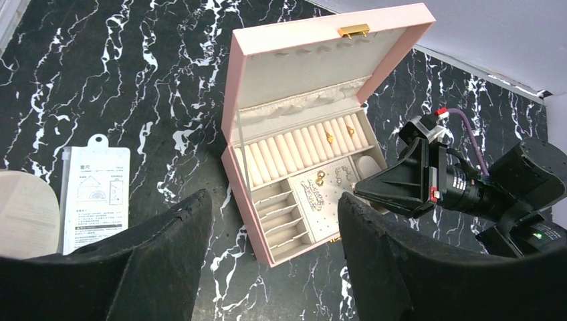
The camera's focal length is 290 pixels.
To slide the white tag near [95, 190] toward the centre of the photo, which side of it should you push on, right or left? left
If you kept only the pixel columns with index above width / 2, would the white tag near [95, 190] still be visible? no
